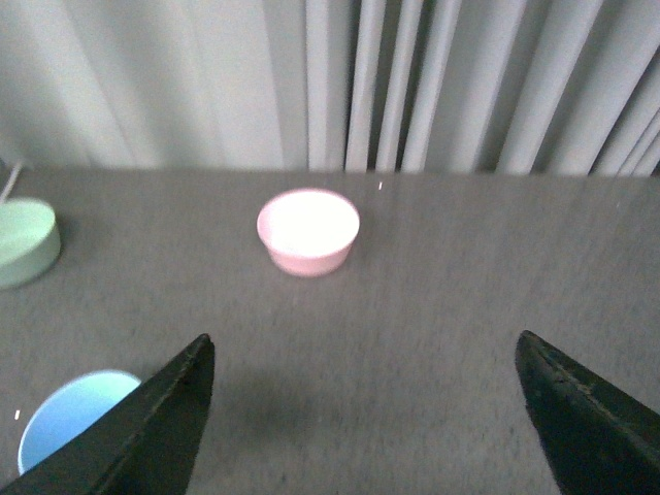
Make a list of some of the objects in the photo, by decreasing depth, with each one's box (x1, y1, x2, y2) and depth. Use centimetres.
gray curtain: [0, 0, 660, 176], 57.0 cm
pink bowl: [257, 189, 360, 276], 52.8 cm
green bowl: [0, 198, 61, 289], 50.3 cm
blue bowl: [18, 370, 140, 474], 28.5 cm

